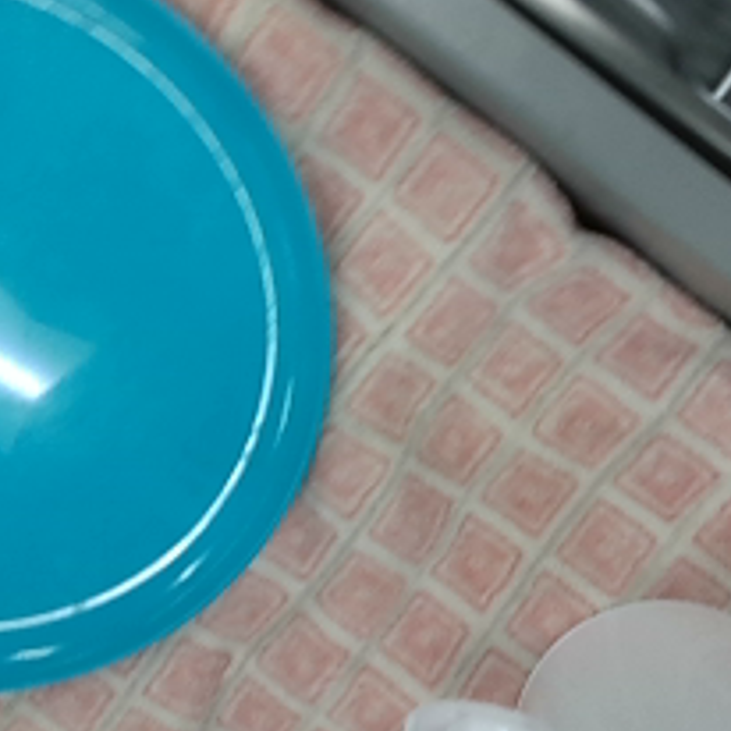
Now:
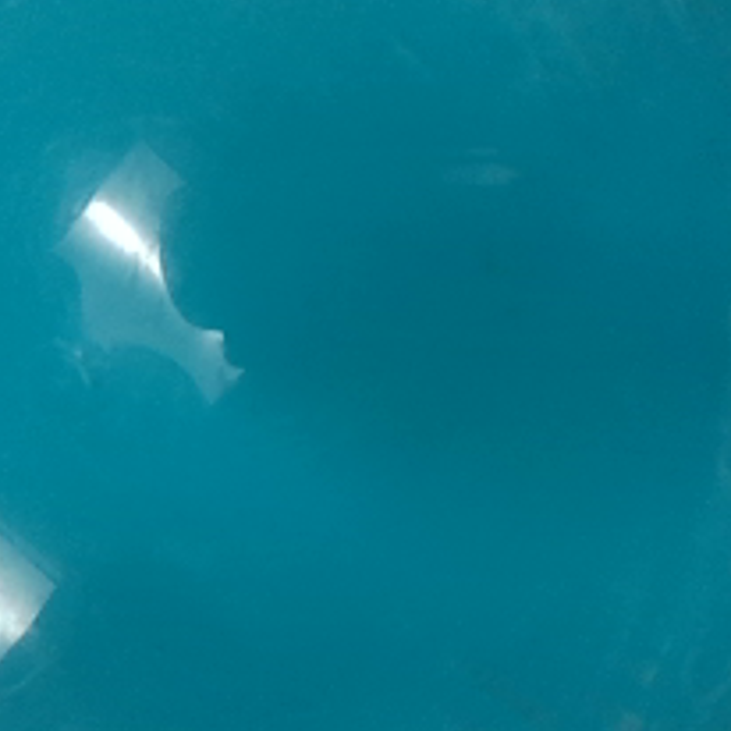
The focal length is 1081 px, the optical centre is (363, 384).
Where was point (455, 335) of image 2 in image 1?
[144, 273]
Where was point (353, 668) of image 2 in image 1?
[111, 453]
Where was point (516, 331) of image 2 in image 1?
[172, 268]
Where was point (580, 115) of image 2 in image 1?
[187, 165]
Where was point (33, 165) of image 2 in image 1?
out of view
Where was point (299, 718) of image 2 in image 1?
[86, 486]
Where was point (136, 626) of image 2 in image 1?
out of view
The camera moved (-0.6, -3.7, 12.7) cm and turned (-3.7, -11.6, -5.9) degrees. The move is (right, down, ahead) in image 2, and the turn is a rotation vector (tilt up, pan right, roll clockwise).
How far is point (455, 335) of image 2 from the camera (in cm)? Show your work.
Match in image 1: (144, 273)
Lens distortion: small
With the camera's turn undone = (144, 273) rotated by (3.7, 11.6, 5.9) degrees = (380, 194)
Shift in y = 194 - 335 = -141 px
Pixels from centre = 194 - 384 = -190 px
Depth = (focal length * move down - pixels from centre * move ahead) / shift = (1081 * (-3.7) - (-190) * 12.7) / (-141) = (-3999.7 - (-2413)) / (-141) = -1586.7 / (-141) = 11.3 cm
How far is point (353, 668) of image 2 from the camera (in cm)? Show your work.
Match in image 1: (111, 453)
Lens distortion: small
With the camera's turn undone = (111, 453) rotated by (3.7, 11.6, 5.9) degrees = (332, 368)
Shift in y = 368 - 668 = -300 px
Pixels from centre = 368 - 384 = -16 px
Depth = (focal length * move down - pixels from centre * move ahead) / shift = (1081 * (-3.7) - (-16) * 12.7) / (-300) = (-3999.7 - (-203.2)) / (-300) = -3796.5 / (-300) = 12.7 cm
